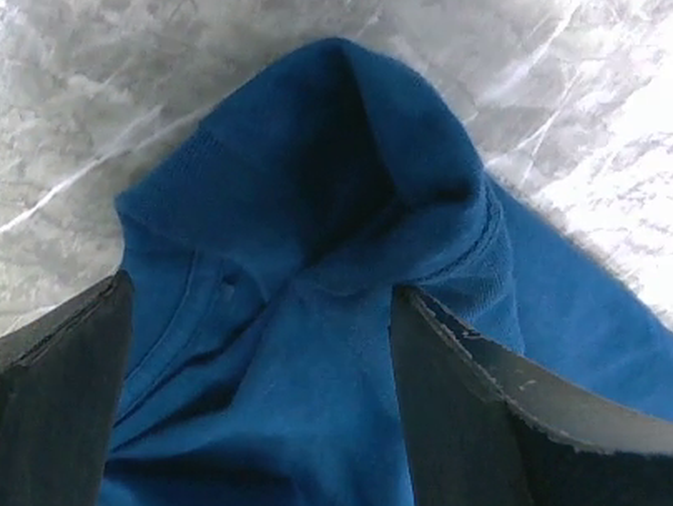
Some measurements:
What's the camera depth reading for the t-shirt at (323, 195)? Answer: 16.6 cm
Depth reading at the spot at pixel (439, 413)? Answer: 10.6 cm
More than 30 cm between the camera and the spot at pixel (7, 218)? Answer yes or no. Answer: No
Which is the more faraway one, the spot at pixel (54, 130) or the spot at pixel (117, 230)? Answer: The spot at pixel (117, 230)
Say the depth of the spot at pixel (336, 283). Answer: 17.9 cm
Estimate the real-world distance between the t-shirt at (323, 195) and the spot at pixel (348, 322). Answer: 4.1 cm
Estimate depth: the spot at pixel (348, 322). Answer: 18.8 cm
